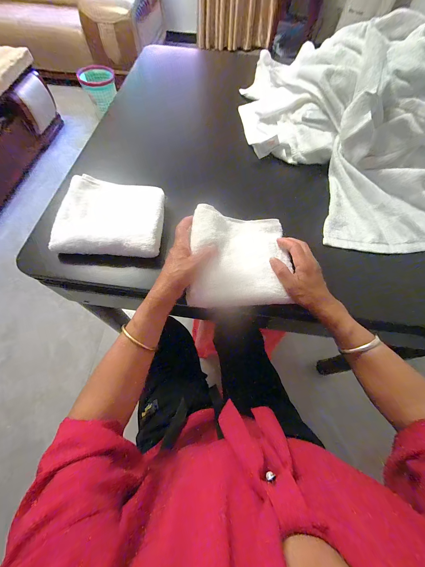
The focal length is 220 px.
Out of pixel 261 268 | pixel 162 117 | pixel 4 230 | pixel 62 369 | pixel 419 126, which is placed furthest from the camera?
pixel 4 230

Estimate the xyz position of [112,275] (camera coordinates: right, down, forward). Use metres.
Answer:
(-0.193, -0.016, 0.420)

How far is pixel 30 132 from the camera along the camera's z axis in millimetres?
1571

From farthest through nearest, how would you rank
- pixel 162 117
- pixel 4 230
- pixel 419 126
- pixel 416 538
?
pixel 4 230
pixel 162 117
pixel 419 126
pixel 416 538

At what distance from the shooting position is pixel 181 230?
14.05 inches

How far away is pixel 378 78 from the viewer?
446 millimetres

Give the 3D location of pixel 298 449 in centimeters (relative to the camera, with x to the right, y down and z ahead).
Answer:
(11.3, 21.9, 28.5)

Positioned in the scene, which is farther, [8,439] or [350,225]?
[8,439]

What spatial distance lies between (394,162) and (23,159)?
7.056ft

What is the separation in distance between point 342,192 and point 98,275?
0.567 meters

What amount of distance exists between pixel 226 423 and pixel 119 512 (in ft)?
0.498

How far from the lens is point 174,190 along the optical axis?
953 millimetres

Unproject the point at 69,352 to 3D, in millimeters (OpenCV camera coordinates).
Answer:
(-709, 344, 1076)

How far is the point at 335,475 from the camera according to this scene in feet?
0.855

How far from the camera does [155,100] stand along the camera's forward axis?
0.858m

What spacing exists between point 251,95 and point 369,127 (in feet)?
1.272

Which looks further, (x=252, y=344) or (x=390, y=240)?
(x=252, y=344)

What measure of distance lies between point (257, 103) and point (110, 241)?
23.67 inches

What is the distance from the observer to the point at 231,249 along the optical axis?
385 mm

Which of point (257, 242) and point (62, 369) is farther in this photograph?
point (62, 369)

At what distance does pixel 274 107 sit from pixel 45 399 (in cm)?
141.2

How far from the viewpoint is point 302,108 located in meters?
0.541

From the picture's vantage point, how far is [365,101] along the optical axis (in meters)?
0.447
